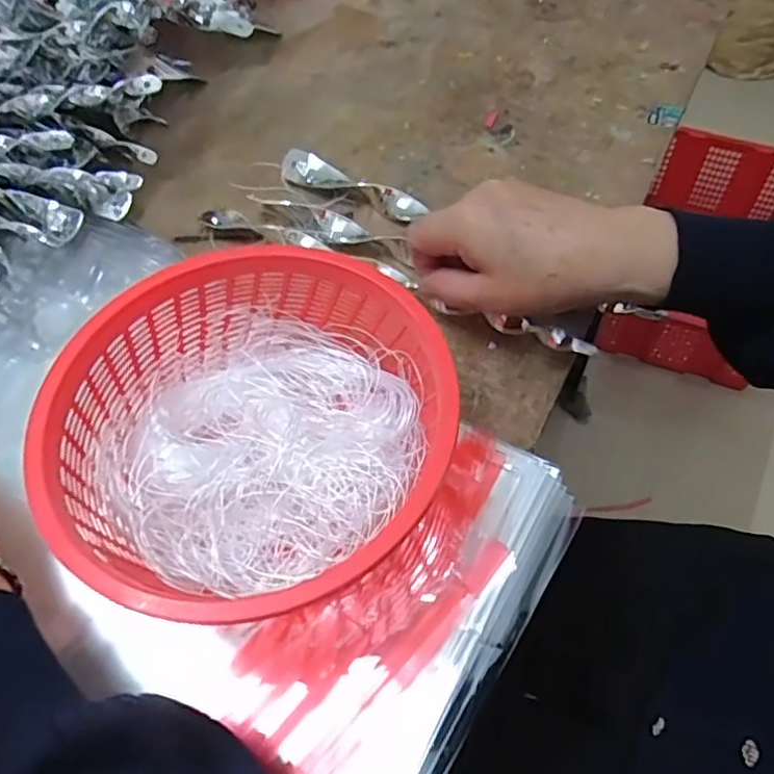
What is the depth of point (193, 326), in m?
0.27
